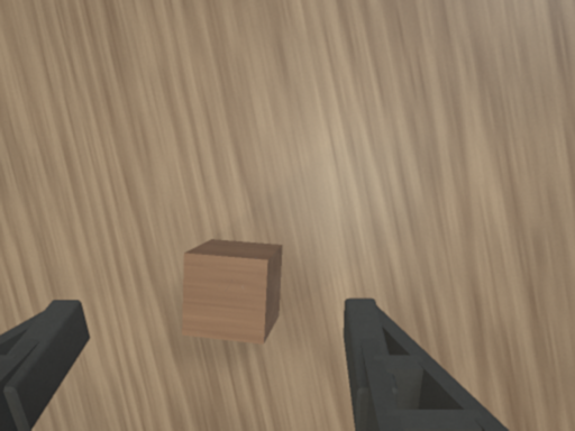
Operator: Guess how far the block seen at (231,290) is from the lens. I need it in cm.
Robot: ~17.3 centimetres.
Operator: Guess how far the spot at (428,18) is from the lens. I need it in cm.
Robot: ~18.2 centimetres.
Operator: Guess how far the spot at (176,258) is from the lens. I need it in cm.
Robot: ~21.1 centimetres.
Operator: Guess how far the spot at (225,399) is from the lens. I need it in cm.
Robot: ~21.5 centimetres.
